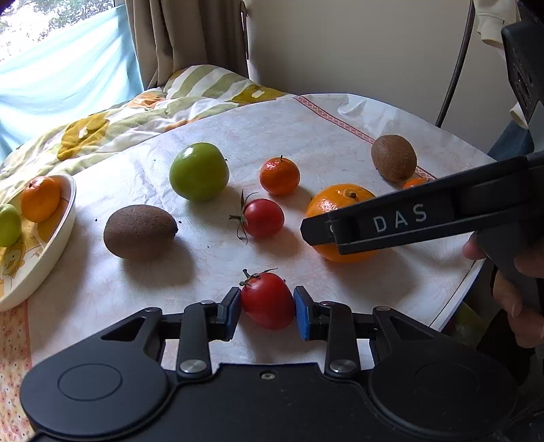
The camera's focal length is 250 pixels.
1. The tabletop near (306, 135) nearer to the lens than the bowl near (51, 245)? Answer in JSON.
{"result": false}
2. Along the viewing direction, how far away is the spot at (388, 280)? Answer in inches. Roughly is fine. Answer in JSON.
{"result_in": 7}
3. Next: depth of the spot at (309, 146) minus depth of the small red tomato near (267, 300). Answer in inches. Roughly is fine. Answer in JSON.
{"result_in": 7}
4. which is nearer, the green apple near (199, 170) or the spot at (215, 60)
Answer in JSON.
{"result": "green apple near (199, 170)"}
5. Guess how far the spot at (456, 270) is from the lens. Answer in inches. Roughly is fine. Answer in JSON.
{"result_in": 7}
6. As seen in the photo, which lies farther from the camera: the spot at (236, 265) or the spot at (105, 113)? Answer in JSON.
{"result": "spot at (105, 113)"}
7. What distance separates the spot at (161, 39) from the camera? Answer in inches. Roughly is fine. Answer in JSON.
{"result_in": 33}
